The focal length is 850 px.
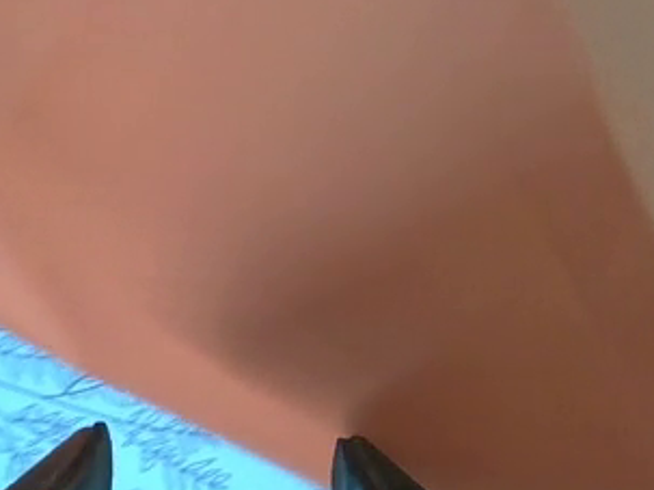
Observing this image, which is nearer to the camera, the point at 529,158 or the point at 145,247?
the point at 529,158

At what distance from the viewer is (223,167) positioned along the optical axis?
17.3 cm

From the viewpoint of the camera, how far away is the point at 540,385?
172mm

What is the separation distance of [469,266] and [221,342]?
0.057 meters

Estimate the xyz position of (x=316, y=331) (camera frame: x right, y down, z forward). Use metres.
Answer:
(-0.003, 0.018, 0.180)

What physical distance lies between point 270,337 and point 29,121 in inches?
2.76

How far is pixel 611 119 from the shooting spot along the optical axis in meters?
0.157

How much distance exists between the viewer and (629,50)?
0.153 meters

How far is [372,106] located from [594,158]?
4.0 centimetres

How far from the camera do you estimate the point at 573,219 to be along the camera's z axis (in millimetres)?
162

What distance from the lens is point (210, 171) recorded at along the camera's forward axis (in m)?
0.174

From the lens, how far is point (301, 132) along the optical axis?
167mm

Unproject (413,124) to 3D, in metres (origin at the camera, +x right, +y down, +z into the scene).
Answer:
(0.015, -0.022, 0.162)

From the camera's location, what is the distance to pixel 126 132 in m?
0.177

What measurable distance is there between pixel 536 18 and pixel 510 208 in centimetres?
3.3

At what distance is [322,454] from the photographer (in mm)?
194

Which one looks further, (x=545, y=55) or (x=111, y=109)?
(x=111, y=109)

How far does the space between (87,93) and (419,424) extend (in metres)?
0.099

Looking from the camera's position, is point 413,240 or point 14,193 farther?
point 14,193

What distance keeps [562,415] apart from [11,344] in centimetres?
14.4

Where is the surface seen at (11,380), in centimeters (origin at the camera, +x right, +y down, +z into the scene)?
(-8.9, 3.8, 23.0)
